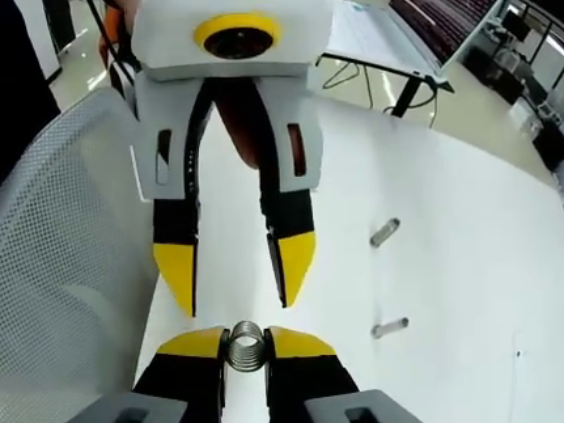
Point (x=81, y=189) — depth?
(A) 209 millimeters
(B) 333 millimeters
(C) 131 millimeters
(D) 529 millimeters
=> A
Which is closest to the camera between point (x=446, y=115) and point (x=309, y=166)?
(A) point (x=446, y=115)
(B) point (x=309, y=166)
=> B
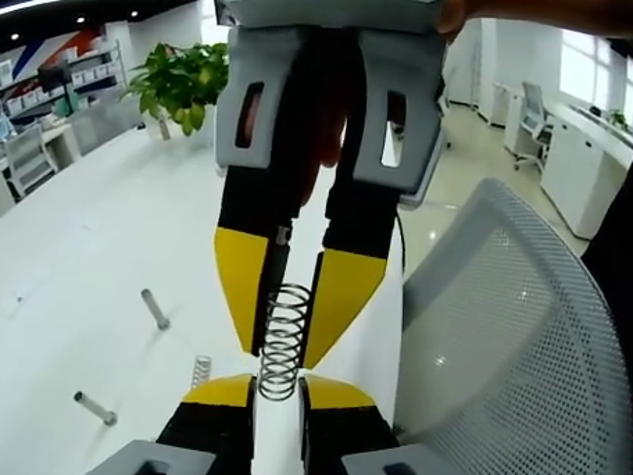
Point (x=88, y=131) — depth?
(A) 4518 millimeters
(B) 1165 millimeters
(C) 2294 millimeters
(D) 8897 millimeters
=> C
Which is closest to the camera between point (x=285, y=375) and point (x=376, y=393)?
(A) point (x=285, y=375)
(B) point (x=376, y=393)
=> A
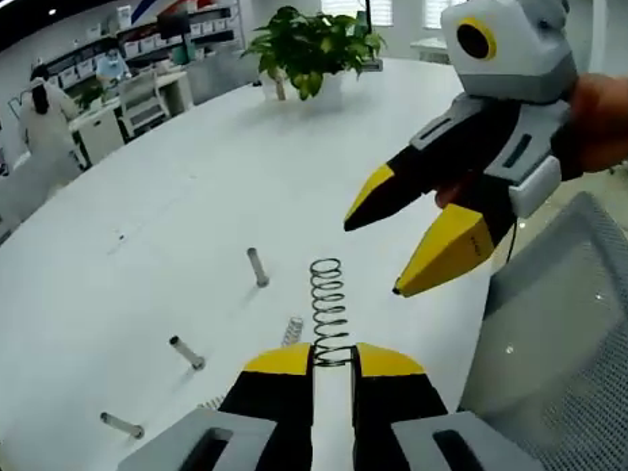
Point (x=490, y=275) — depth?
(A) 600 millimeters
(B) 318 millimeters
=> B
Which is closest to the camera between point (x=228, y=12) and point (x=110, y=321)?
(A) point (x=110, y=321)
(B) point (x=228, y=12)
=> A
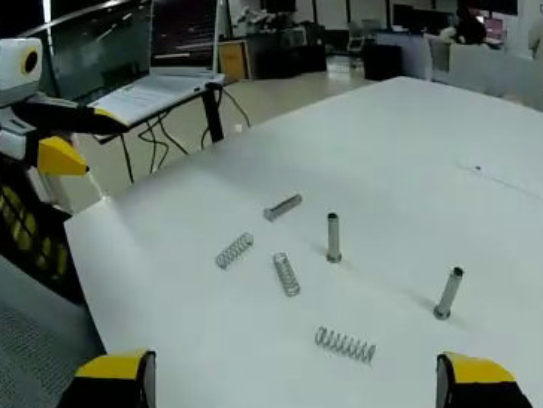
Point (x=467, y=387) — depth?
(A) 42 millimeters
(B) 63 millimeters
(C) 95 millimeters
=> B
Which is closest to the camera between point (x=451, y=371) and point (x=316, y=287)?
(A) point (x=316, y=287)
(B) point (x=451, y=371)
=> B
